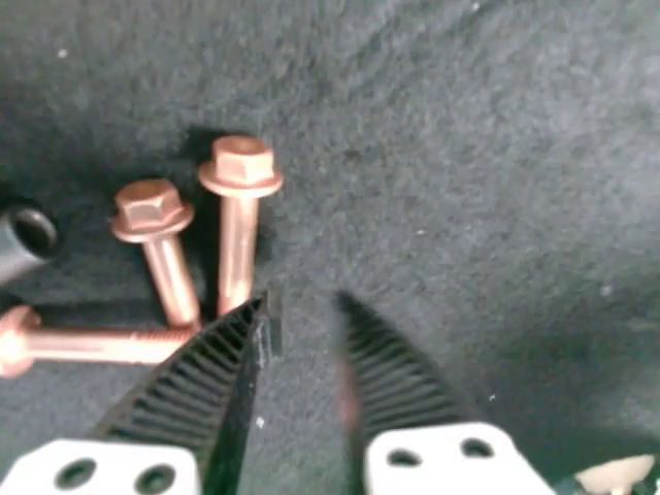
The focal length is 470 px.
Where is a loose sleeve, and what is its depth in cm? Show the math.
Pixel: (21, 240)
Endpoints: (30, 201), (30, 271)
Size in the image = 271 − 201 = 70 px
Actual size ≈ 2.0 cm
Depth = focal length × actual size ÷ size in the image = 470 × 2.0 ÷ 70 = 13.4 cm
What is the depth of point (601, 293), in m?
0.146
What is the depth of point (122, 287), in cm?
14.6
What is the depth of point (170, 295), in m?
0.137
